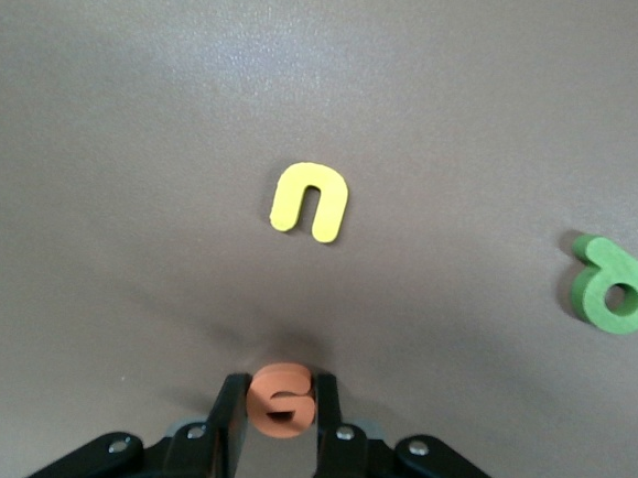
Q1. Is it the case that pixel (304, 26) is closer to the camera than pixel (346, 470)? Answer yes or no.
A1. No

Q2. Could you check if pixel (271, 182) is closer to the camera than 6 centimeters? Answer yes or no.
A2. No

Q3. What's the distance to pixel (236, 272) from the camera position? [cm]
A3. Relative to the camera, pixel (236, 272) sits at a depth of 15.1 centimeters.

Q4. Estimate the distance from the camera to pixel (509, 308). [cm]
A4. Pixel (509, 308) appears at a camera distance of 14.9 centimeters.

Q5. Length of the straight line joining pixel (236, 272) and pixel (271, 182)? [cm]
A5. The Euclidean distance from pixel (236, 272) to pixel (271, 182) measures 3.4 centimeters.

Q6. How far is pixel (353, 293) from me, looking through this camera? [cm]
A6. The image puts pixel (353, 293) at a depth of 15.0 centimeters.

